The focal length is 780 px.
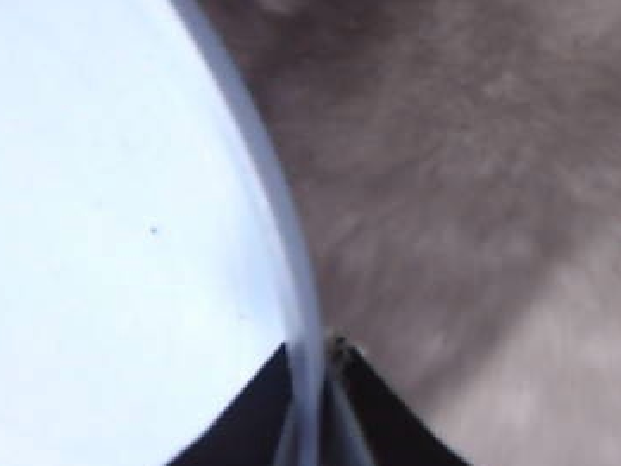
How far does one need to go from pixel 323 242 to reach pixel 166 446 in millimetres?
60

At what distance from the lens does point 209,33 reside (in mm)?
145

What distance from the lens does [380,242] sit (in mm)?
189

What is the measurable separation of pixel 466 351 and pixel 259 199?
0.252 feet

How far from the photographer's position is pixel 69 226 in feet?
0.56

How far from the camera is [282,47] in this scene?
7.11 inches

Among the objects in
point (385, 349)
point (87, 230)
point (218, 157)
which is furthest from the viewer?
point (385, 349)

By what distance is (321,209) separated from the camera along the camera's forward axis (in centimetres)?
19.0

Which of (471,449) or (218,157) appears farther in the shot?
(471,449)

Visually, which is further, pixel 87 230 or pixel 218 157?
pixel 87 230

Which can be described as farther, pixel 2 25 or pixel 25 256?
pixel 25 256

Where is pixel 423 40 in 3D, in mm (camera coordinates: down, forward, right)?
(-43, 172, 25)

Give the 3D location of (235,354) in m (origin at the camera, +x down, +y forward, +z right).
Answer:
(0.025, 0.157, -0.015)

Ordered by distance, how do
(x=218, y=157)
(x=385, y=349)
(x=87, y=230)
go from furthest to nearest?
(x=385, y=349) → (x=87, y=230) → (x=218, y=157)

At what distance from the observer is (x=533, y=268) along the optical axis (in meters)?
0.18

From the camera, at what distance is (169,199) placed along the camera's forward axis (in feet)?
0.50

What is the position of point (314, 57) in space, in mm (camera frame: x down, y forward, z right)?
(-41, 179, 1)

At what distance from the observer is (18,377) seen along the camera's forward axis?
0.20m

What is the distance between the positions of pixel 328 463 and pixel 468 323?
0.274 ft

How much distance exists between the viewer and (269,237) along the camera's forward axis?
14.3 centimetres

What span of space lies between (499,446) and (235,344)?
0.08 metres

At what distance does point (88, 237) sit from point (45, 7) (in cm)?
4.9

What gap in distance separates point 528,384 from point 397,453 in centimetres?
10.5
